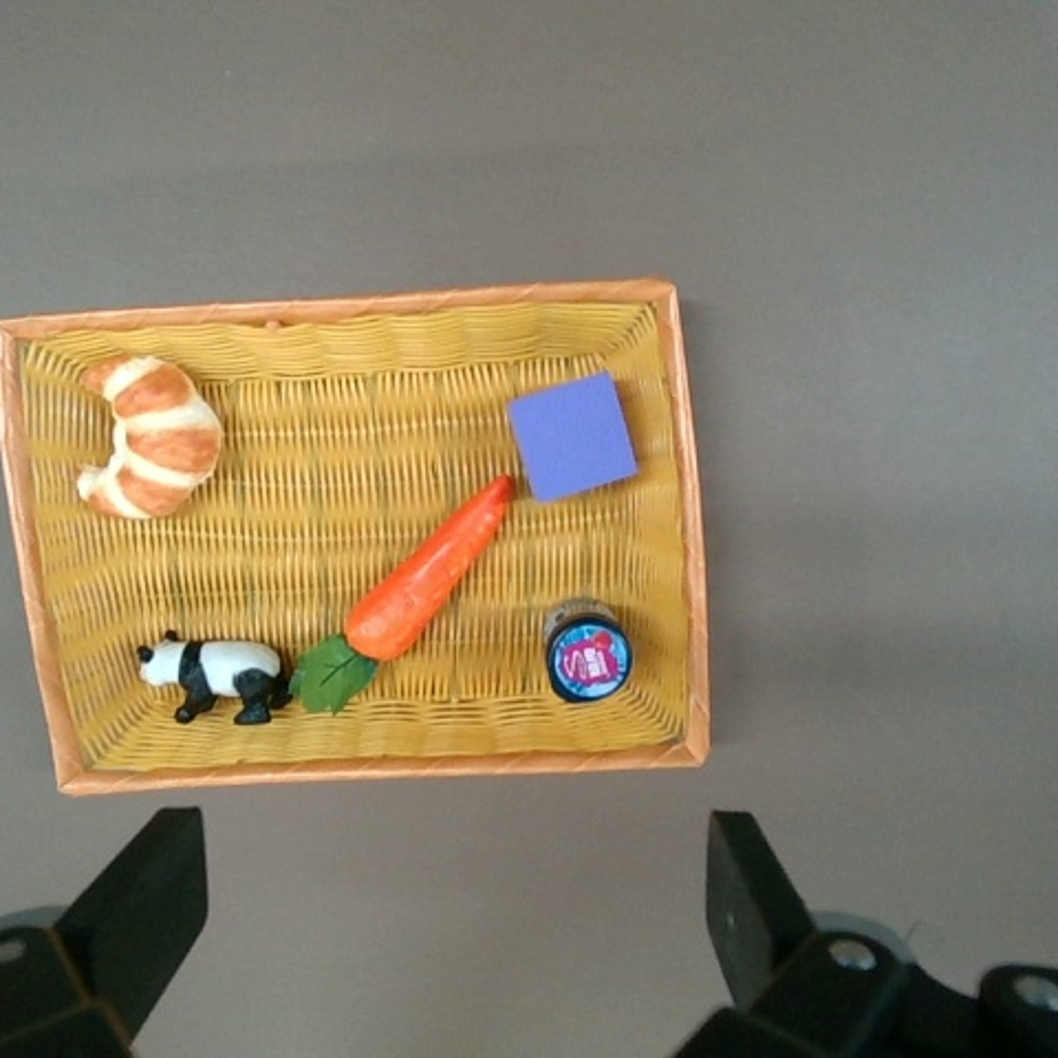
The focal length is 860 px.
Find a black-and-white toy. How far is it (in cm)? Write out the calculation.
Pixel: (217, 671)
Edges: (141, 675), (286, 680)
Size in pixels = sqrt((286 - 141)^2 + (680 - 675)^2) = 145 px
True size ≈ 9.1 cm
Distance = focal length * true size / size in pixels = 860 * 9.1 / 145 = 54.0 cm
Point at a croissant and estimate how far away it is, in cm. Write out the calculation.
Pixel: (166, 435)
Edges: (147, 517), (154, 357)
Size in pixels = sqrt((154 - 147)^2 + (517 - 357)^2) = 160 px
True size ≈ 9.6 cm
Distance = focal length * true size / size in pixels = 860 * 9.6 / 160 = 51.6 cm
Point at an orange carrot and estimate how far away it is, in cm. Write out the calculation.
Pixel: (393, 616)
Edges: (358, 650), (510, 497)
Size in pixels = sqrt((510 - 358)^2 + (650 - 497)^2) = 216 px
True size ≈ 13.3 cm
Distance = focal length * true size / size in pixels = 860 * 13.3 / 216 = 53.0 cm
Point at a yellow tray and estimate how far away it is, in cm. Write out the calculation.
Pixel: (362, 406)
Edges: (18, 561), (700, 519)
Size in pixels = sqrt((700 - 18)^2 + (561 - 519)^2) = 683 px
True size ≈ 39.8 cm
Distance = focal length * true size / size in pixels = 860 * 39.8 / 683 = 50.1 cm
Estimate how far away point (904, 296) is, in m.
0.538
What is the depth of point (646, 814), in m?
0.575
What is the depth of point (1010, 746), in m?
0.567
